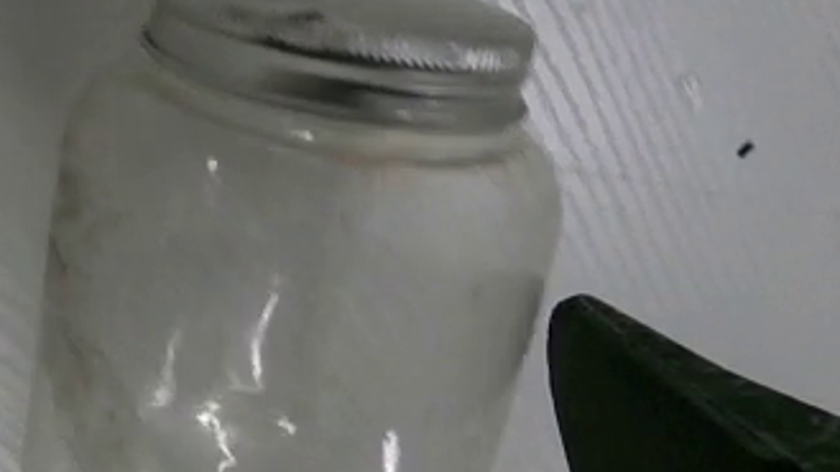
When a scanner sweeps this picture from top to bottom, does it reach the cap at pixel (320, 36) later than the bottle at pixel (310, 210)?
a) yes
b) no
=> b
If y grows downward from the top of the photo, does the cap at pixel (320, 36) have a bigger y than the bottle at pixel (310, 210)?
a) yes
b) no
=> b
